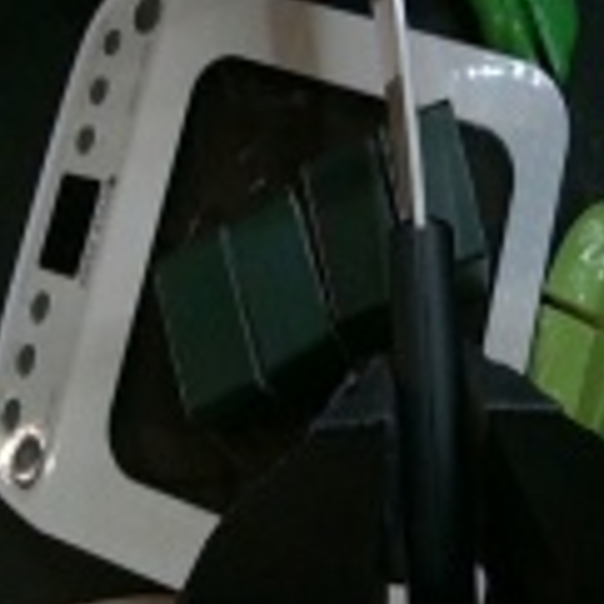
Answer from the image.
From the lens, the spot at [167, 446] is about 26.0 centimeters away.
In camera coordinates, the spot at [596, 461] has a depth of 9.7 centimeters.
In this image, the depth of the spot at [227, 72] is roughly 28.2 centimeters.
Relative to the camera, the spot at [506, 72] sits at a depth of 26.1 centimeters.
